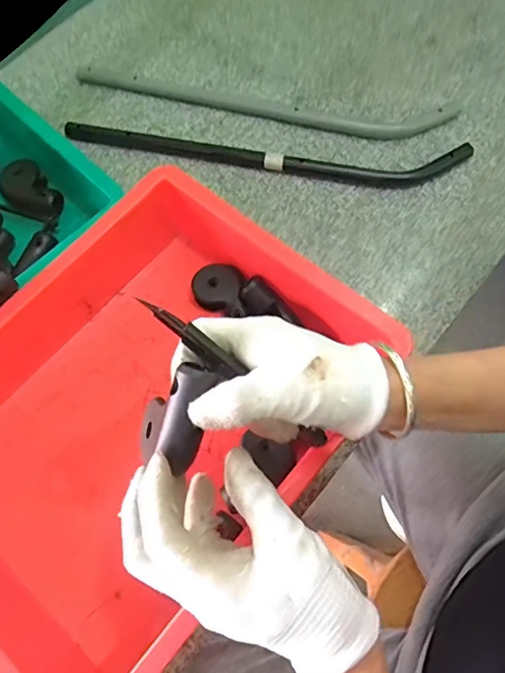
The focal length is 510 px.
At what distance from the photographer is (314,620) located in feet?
0.804

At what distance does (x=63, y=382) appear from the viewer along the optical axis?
463 millimetres

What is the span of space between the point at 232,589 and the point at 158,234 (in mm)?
328

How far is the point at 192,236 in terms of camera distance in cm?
48.3

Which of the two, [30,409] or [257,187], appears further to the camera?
[257,187]

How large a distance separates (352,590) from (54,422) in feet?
0.977

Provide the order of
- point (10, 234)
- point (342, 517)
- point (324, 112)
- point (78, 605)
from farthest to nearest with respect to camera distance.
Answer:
point (342, 517) → point (324, 112) → point (10, 234) → point (78, 605)

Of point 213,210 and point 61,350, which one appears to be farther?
point 61,350

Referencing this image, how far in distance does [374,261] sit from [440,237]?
2.75 inches

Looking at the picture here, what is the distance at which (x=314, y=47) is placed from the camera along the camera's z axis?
60.1cm

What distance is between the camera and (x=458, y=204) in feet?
1.661

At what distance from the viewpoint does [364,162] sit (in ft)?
1.751

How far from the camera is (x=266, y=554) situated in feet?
0.832

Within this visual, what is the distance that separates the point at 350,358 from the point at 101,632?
0.288 metres

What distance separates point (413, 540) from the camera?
0.530 metres

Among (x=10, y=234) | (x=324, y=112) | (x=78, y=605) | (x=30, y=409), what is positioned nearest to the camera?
(x=78, y=605)

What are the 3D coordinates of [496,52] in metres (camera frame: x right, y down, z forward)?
(0.284, -0.332, 0.587)

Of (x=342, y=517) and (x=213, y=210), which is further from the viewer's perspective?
(x=342, y=517)

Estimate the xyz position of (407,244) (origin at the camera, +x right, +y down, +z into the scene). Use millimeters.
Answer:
(152, -90, 495)

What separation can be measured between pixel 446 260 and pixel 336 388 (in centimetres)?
28.4

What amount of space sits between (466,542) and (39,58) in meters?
0.707

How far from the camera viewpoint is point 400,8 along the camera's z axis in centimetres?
62.9

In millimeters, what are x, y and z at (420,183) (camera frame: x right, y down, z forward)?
(173, -158, 520)
